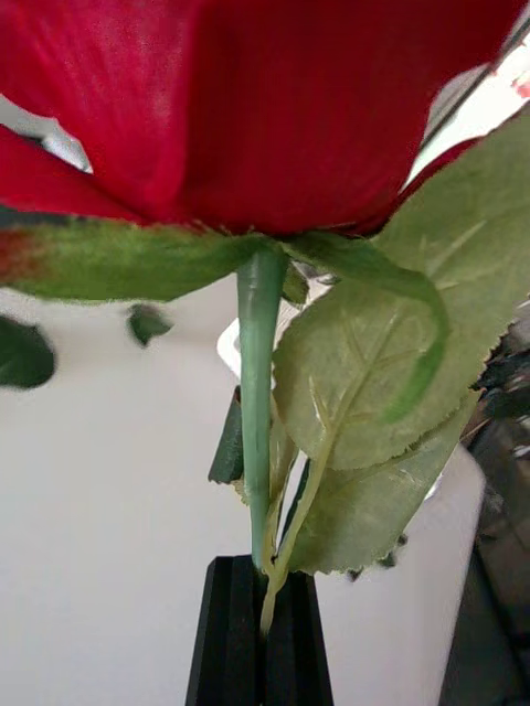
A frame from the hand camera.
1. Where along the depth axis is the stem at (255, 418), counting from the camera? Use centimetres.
The stem at (255, 418) appears at a camera distance of 8.4 centimeters.
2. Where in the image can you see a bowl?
I can't find the bowl in this picture.
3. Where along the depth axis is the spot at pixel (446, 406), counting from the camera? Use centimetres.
The camera sees the spot at pixel (446, 406) at a depth of 8.4 centimeters.
